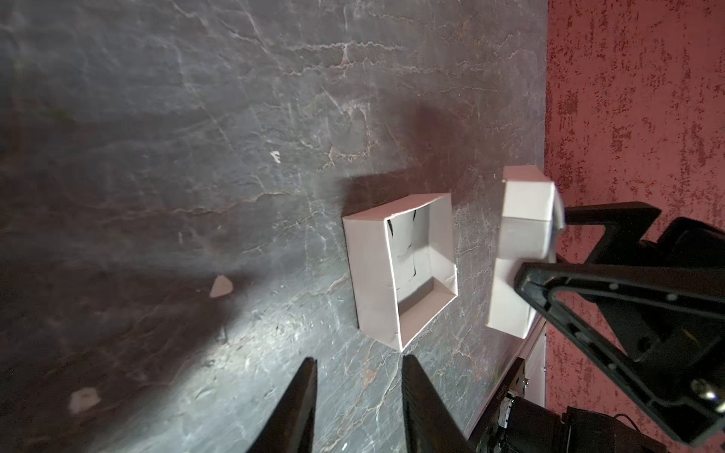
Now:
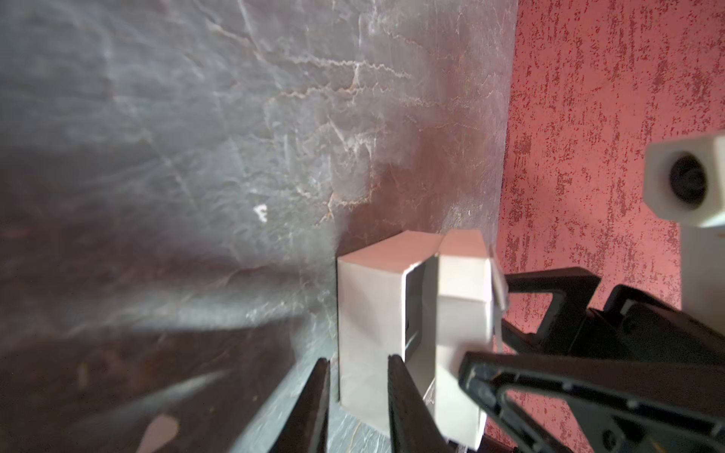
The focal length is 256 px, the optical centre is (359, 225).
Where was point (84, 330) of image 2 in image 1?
[179, 212]
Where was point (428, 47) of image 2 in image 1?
[421, 19]
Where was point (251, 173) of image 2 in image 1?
[266, 129]
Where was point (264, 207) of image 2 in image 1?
[277, 153]
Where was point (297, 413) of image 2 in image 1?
on the gripper
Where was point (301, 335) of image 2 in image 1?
[315, 251]
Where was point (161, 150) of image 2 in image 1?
[210, 113]
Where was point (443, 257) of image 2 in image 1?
moved
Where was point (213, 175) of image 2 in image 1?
[241, 129]
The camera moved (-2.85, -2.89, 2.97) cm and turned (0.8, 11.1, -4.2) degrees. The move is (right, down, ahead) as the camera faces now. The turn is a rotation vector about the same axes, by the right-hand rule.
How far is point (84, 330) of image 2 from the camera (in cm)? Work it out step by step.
Match in image 1: (179, 212)
Lens distortion: small
Without the rotation = (179, 212) rotated by (-0.8, -11.1, 4.2) degrees = (94, 196)
Parallax in y = 196 - 330 = -134 px
Pixels from centre = 196 - 225 = -29 px
Depth = (focal length * move down - pixels from centre * move ahead) / parallax = (256 * (-2.89) - (-29) * 2.97) / (-134) = (-739.84 - (-86.13)) / (-134) = -653.71 / (-134) = 4.9 cm
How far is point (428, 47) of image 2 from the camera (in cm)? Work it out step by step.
Match in image 1: (421, 19)
Lens distortion: small, but non-square pixels can throw off triangulation
Depth by eye: about 17.8 cm
